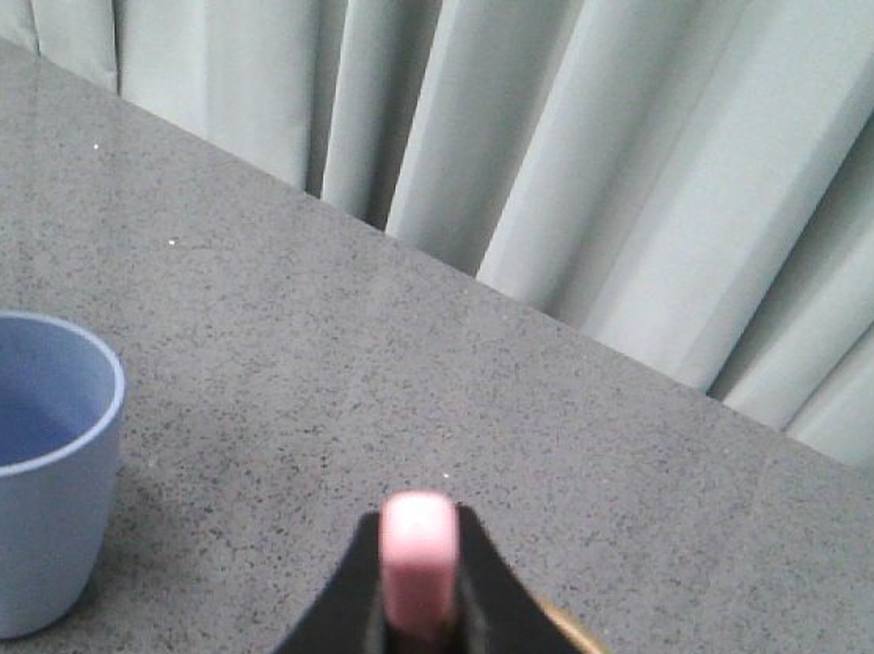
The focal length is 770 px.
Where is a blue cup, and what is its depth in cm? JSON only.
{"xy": [18, 391], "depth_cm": 28.8}
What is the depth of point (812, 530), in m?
0.452
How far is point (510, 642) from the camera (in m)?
0.077
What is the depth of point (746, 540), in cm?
43.2
